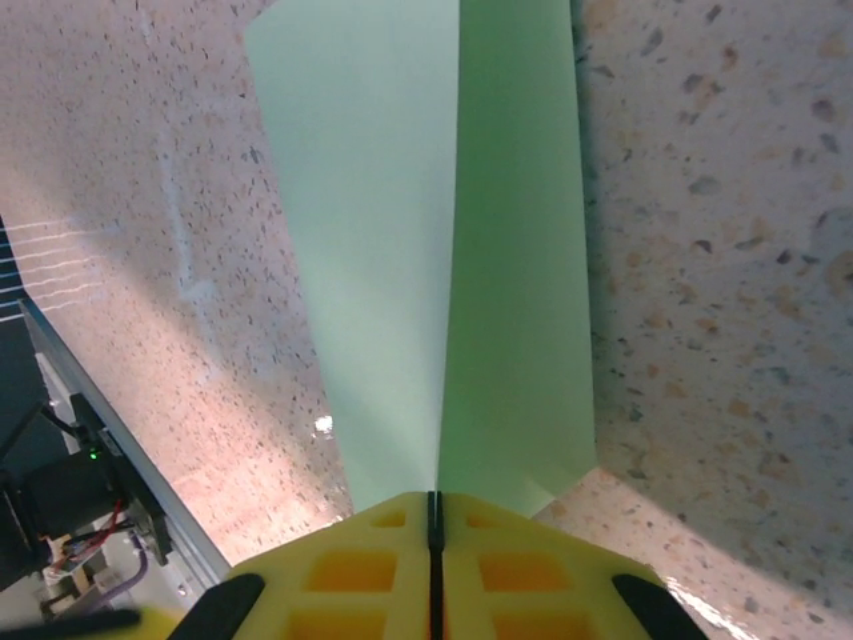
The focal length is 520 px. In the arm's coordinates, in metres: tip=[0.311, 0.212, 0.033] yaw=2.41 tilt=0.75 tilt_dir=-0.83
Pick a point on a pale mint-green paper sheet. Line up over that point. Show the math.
Pale mint-green paper sheet: pixel (421, 116)
Going straight down, the gripper lands at: (465, 496)
Offset right in the picture ≈ -0.023 m
Offset up in the picture ≈ 0.067 m
Picture right, in the arm's axes = (cos(yaw), sin(yaw)) = (cos(2.41), sin(2.41)) = (-0.744, 0.668)
Picture up, in the arm's axes = (-sin(yaw), cos(yaw)) = (-0.668, -0.744)
Move = offset right · picture right + offset up · picture up = -0.023 · (-0.744, 0.668) + 0.067 · (-0.668, -0.744) = (-0.028, -0.065) m
New position = tip + move = (0.311, 0.212) + (-0.028, -0.065) = (0.283, 0.147) m
Distance to move = √((-0.028)² + (-0.065)²) = 0.071 m
Already lined up (within 0.02 m)? 0.071 ≥ 0.02, so no
